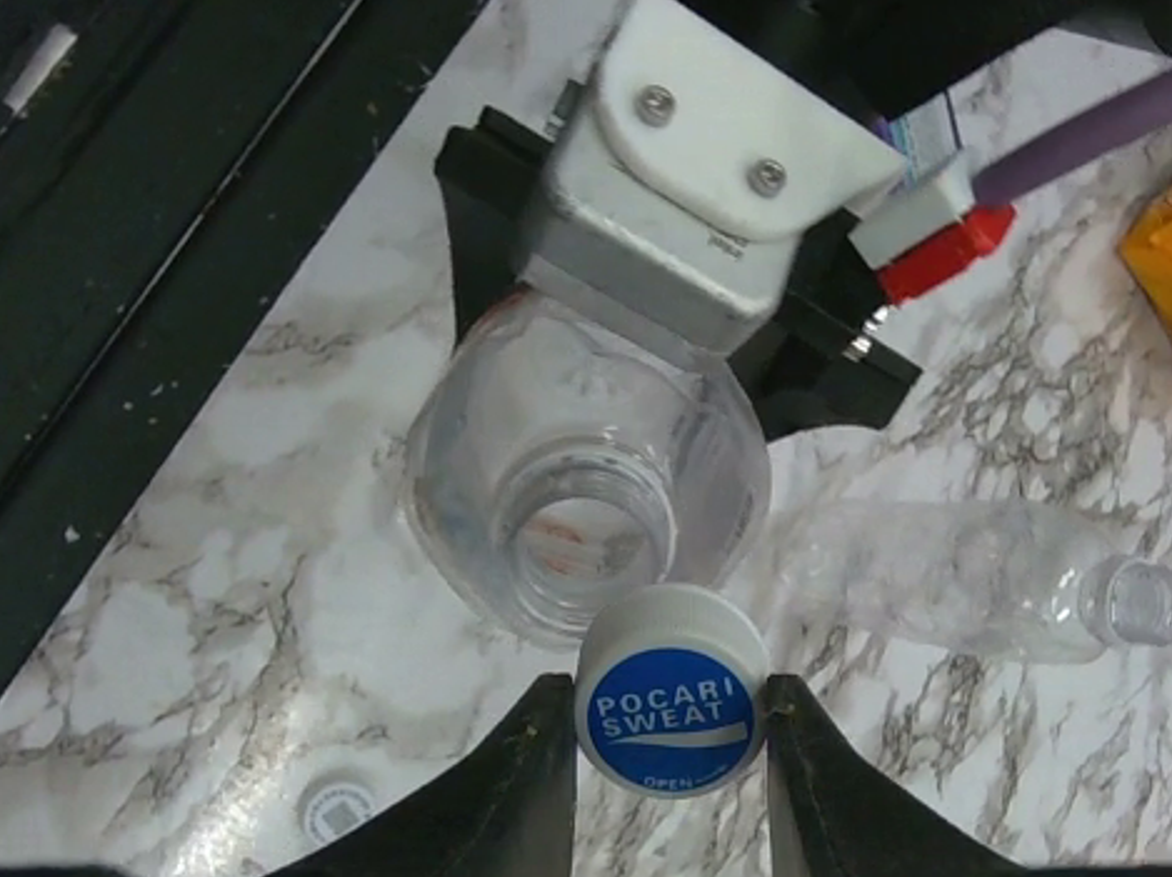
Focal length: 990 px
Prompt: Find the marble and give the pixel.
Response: x=1045, y=753

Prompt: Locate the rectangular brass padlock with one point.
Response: Not in frame

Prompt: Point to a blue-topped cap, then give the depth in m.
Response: x=670, y=690, 0.136 m

